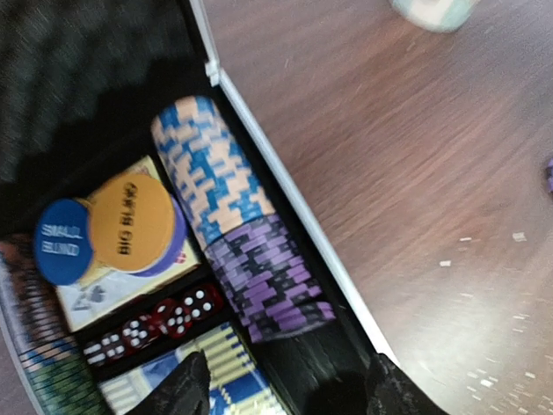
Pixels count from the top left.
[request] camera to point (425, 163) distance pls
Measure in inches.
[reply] Depth: 6.7 inches.
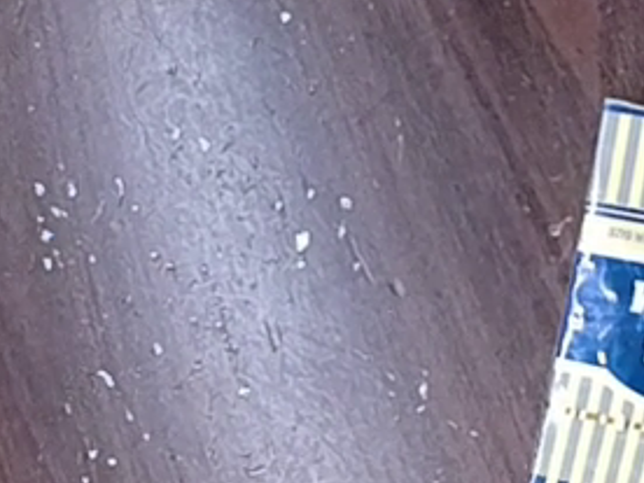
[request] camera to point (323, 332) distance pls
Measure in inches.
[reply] Depth: 8.1 inches.
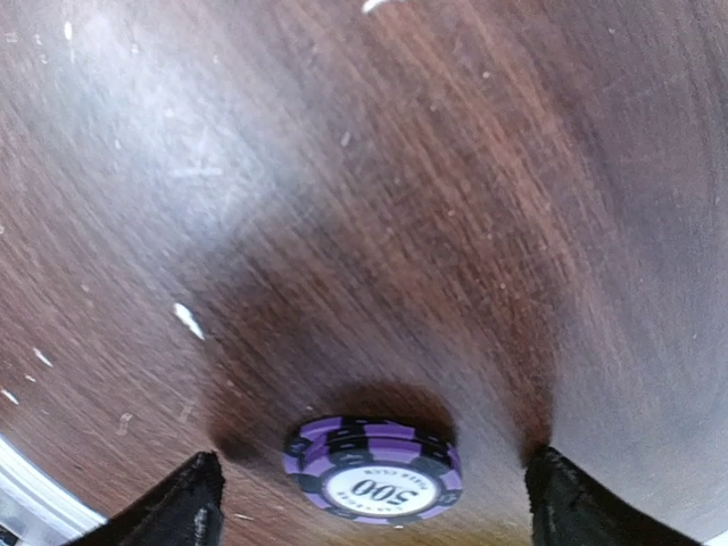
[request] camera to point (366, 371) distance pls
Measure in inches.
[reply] Depth: 3.0 inches.
